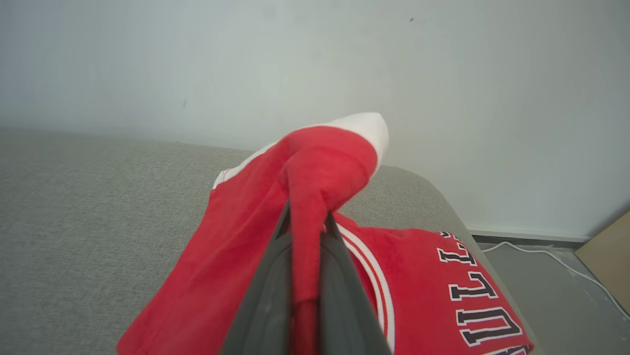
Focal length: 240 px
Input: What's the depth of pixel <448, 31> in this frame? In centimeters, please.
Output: Roughly 37.8 cm from the viewpoint.
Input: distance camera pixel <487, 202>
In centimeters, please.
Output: Somewhere near 61.6 cm.
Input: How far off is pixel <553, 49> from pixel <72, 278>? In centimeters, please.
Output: I get 68.7 cm.
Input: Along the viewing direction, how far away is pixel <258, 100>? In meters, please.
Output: Maybe 0.448 m.
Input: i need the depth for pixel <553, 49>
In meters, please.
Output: Roughly 0.389 m.
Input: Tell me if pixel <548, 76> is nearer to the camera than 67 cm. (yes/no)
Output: Yes.
